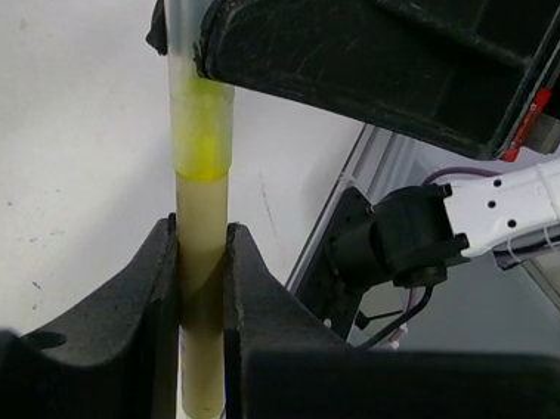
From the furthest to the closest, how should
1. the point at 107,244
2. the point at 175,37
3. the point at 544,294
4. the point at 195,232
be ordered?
the point at 544,294, the point at 107,244, the point at 195,232, the point at 175,37

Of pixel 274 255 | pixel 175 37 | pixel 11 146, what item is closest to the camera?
pixel 175 37

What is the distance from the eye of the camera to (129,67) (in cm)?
53.1

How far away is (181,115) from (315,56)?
28mm

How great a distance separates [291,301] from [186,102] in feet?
0.136

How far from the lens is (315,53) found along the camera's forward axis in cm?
10.6

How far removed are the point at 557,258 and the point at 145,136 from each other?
0.716 metres

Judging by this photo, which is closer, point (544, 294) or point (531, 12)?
point (531, 12)

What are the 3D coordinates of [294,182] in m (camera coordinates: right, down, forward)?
(0.015, -0.031, 0.637)

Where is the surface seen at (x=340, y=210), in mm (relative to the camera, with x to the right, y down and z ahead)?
(67, 0, 660)

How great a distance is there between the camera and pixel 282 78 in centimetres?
10.3

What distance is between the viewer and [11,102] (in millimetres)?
437

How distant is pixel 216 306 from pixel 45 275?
12.70 inches

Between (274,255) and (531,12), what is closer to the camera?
(531,12)

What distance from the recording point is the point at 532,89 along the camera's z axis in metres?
0.134

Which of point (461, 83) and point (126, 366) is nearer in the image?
point (126, 366)

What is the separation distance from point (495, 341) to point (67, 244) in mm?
602

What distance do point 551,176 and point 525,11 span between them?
39.0cm

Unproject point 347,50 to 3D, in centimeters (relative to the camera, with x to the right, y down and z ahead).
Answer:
(1.3, -3.1, 11.1)

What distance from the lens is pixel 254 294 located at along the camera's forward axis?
0.098 metres

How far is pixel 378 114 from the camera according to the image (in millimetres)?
122

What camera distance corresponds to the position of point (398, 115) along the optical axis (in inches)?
4.99

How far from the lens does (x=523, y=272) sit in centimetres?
93.2
